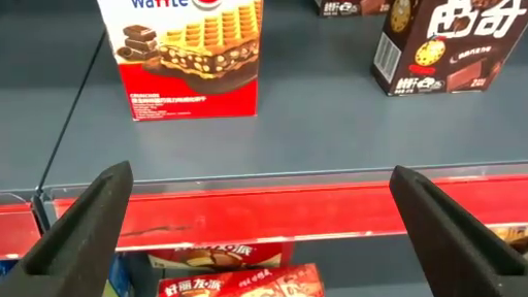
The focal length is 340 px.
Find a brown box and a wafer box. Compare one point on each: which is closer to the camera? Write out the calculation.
Brown box: pixel (449, 39), depth: about 25.6 cm
Wafer box: pixel (185, 40), depth: about 22.7 cm
Depths: 22.7 < 25.6
Closer: wafer box
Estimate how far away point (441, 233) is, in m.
0.093
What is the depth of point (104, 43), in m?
0.357
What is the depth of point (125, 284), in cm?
56.8
